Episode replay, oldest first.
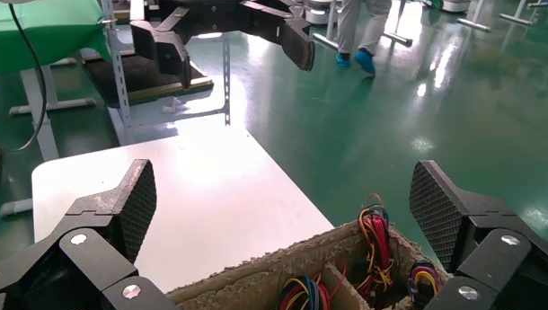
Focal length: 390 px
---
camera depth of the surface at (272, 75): 3.04 metres
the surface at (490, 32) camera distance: 4.18 metres
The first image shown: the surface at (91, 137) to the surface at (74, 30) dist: 0.94 metres
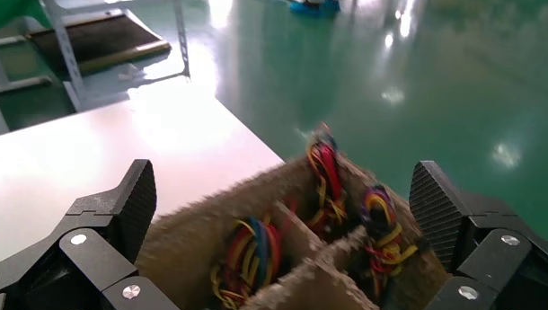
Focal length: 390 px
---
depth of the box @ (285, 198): 0.43 metres
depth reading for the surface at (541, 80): 2.40 metres
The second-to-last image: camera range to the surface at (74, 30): 1.27 metres
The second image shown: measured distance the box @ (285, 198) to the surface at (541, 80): 2.58 metres
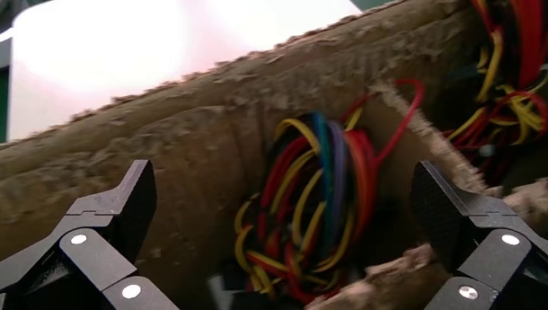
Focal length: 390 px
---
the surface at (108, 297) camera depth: 0.08 metres
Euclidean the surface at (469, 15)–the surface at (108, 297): 0.20 metres
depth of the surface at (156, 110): 0.17 metres
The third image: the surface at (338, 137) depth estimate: 0.17 metres
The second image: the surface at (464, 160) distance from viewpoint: 1.83 metres
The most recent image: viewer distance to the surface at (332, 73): 0.18 metres
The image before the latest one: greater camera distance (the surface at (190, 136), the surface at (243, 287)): The surface at (190, 136)
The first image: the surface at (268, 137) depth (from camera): 2.28 metres
